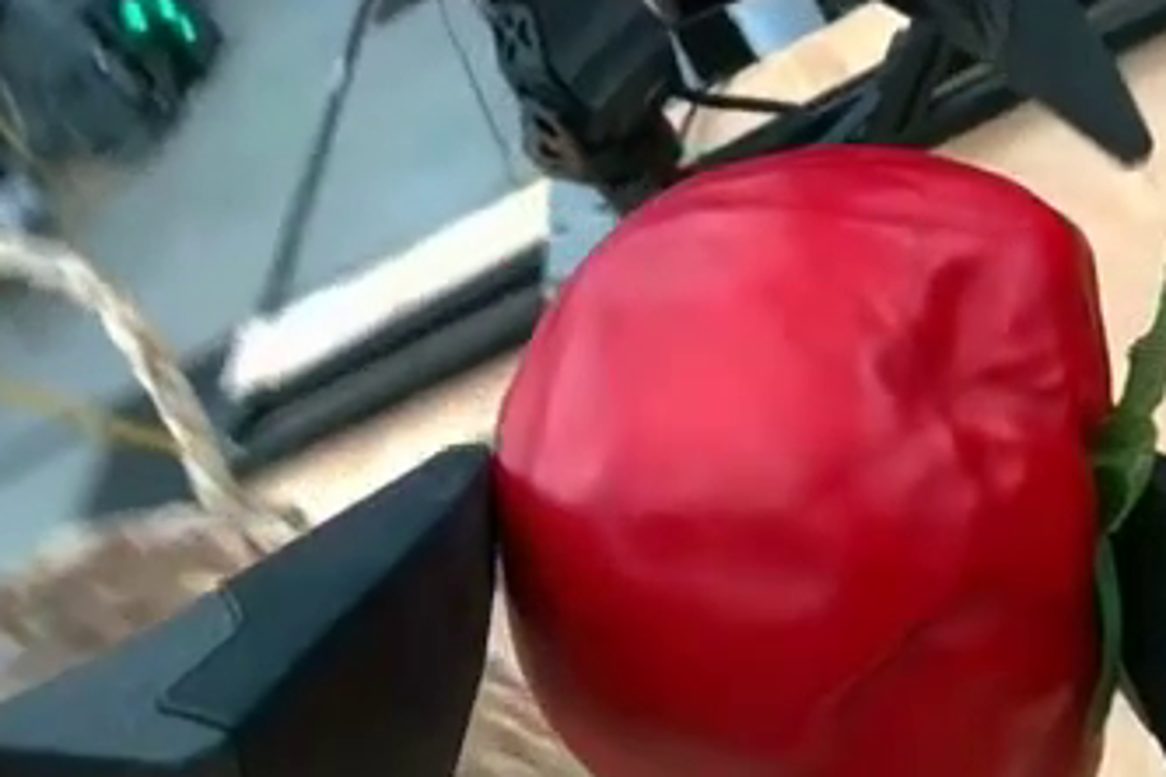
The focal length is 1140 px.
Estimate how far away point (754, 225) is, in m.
0.100
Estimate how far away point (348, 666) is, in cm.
7.3
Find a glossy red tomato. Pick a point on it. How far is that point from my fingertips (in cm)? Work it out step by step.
Where the fingertips would meet: pixel (786, 506), depth: about 11.0 cm
Glossy red tomato: pixel (821, 509), depth: about 8.7 cm
Ahead = object depth - fingertip depth = 8.7 - 11.0 = -2.3 cm
Right of the fingertips: about 0.1 cm
Down from the fingertips: about -0.4 cm
Straight-line distance = sqrt(ahead^2 + right^2 + down^2) = sqrt((-2.3)^2 + 0.1^2 + (-0.4)^2) = 2.3 cm
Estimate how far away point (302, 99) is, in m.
4.007
